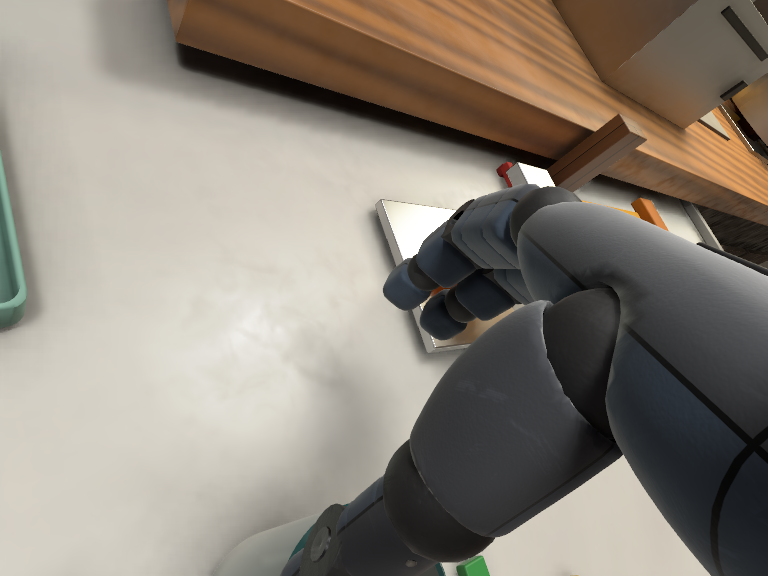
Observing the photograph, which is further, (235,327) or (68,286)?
(235,327)

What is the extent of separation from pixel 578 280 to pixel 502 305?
0.085 meters

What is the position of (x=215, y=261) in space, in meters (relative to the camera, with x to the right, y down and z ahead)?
(-0.124, -0.019, 0.350)

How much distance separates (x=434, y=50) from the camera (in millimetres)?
510

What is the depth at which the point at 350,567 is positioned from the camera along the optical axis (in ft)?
0.305

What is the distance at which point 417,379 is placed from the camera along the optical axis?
412 millimetres

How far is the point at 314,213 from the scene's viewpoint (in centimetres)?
43.3

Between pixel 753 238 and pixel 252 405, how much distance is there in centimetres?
243.7

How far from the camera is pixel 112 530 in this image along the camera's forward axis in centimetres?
24.2

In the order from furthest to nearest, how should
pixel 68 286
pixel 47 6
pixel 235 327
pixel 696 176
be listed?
pixel 696 176, pixel 47 6, pixel 235 327, pixel 68 286

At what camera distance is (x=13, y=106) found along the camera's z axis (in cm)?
31.5

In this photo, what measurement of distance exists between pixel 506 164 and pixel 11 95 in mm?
557

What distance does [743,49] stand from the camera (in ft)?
3.115

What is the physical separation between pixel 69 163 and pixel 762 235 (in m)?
2.538

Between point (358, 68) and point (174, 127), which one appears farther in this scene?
point (358, 68)

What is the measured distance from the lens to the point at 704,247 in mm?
81

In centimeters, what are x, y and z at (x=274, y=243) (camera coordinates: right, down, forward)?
(-9.0, -3.6, 39.0)

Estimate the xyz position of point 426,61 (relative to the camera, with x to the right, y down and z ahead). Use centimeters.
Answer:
(4.4, -23.3, 48.9)

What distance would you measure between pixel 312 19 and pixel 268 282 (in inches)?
9.05

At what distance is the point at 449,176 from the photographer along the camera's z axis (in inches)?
23.86

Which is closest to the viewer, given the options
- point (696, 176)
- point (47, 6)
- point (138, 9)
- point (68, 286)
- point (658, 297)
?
point (658, 297)

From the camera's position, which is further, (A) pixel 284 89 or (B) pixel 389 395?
(A) pixel 284 89

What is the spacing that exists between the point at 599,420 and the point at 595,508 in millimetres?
484
